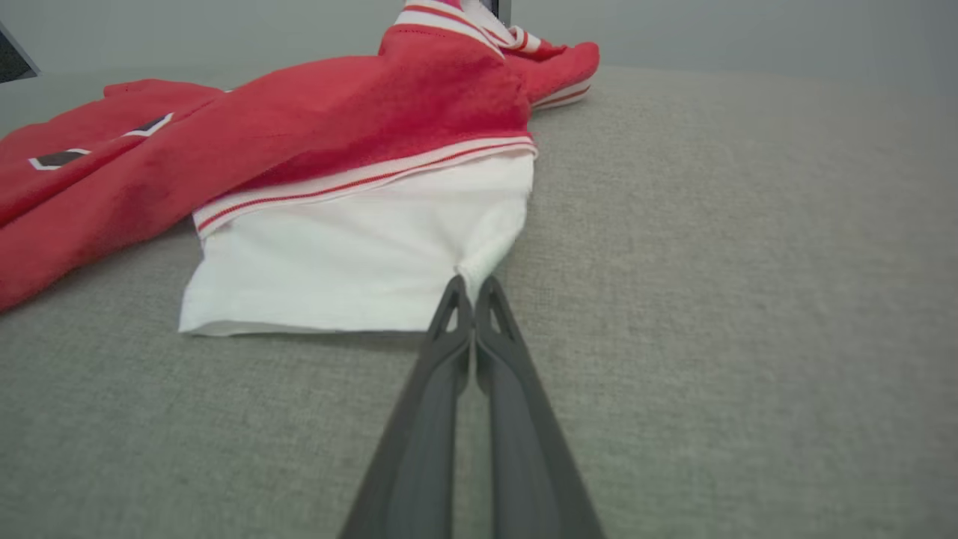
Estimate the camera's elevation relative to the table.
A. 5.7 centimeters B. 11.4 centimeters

B

